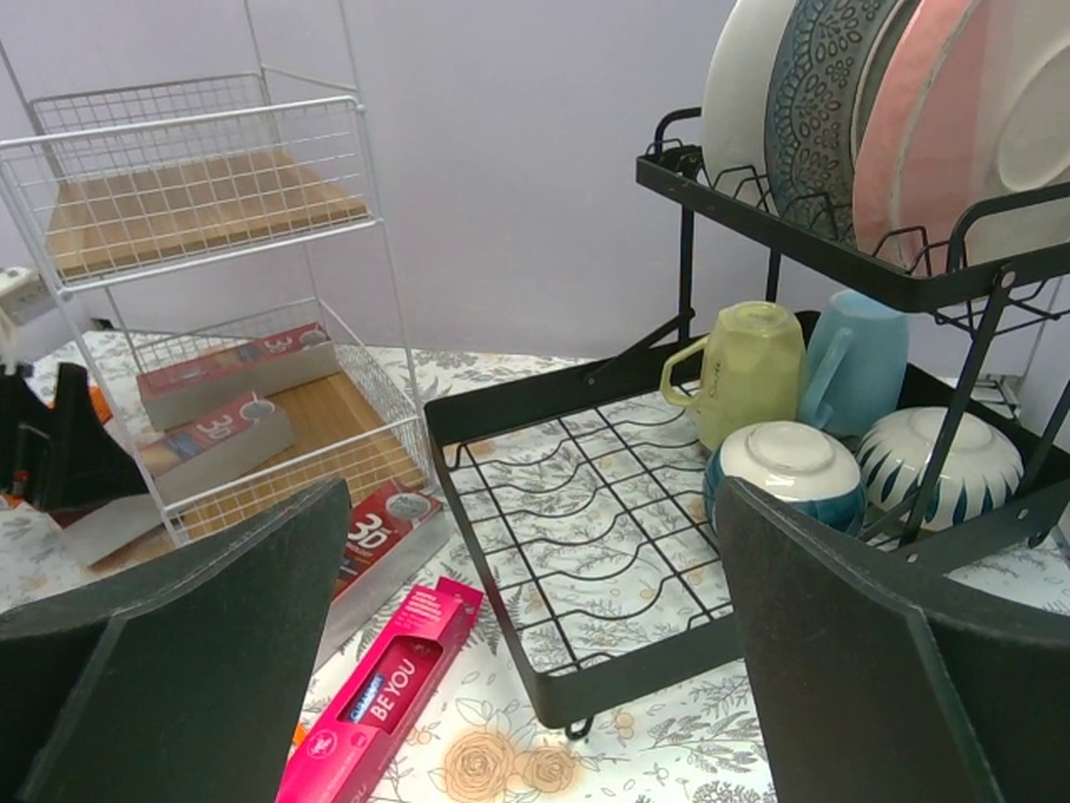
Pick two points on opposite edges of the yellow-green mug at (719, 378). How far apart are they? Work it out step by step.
Physical size ≈ 12.9 cm
Edge pixels: (666, 399), (805, 346)
Size in pixels = √((805 - 666)² + (399 - 346)²) = 149 px
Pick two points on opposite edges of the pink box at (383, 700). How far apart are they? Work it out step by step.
Physical size ≈ 4.7 cm
Edge pixels: (350, 678), (415, 721)
Size in pixels = √((415 - 350)² + (721 - 678)²) = 78 px
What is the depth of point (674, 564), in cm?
46.9
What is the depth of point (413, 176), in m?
0.70
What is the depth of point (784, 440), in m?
0.46
